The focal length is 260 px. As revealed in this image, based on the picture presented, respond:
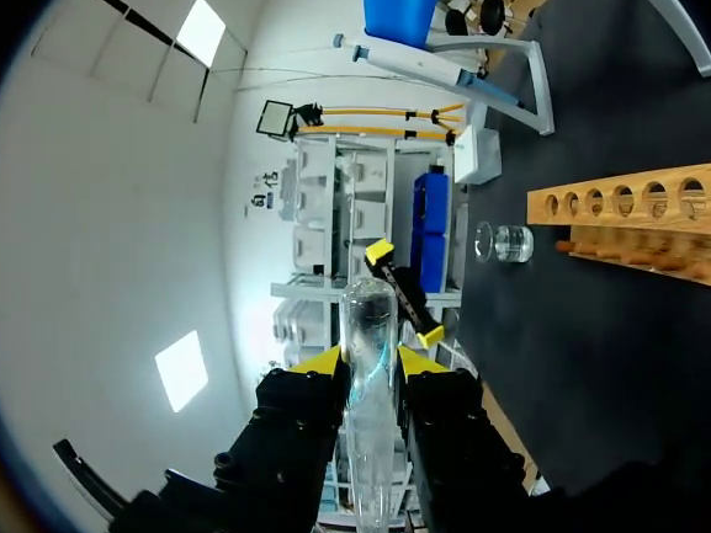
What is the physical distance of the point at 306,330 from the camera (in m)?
2.001

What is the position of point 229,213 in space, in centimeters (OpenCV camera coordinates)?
(-130.7, -53.1, 243.4)

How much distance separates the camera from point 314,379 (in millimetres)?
97

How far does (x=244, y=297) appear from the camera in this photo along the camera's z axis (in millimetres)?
2581

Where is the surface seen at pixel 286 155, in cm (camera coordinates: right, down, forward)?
(-67.4, -105.2, 227.6)

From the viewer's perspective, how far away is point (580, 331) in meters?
0.213

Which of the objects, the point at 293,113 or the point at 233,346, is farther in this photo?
the point at 233,346

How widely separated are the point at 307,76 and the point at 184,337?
274.3 cm

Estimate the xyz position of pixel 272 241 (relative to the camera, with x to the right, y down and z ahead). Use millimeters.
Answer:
(-805, -234, 2439)

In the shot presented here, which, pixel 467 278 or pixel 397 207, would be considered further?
pixel 397 207

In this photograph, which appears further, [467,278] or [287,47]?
[287,47]

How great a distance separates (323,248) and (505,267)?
4.988 feet

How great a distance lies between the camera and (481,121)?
17.72 inches

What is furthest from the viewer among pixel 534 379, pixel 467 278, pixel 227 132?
pixel 227 132

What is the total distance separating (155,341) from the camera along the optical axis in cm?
152.2

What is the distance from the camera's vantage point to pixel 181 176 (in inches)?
68.40

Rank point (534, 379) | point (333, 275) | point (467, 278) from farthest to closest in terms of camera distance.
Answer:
point (333, 275)
point (467, 278)
point (534, 379)

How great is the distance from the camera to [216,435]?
2184 mm

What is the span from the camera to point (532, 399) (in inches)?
11.29

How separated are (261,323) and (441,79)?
2757mm

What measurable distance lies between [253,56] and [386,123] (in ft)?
6.142

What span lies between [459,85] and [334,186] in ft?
5.825

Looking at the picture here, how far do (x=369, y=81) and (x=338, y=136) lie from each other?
0.995 meters
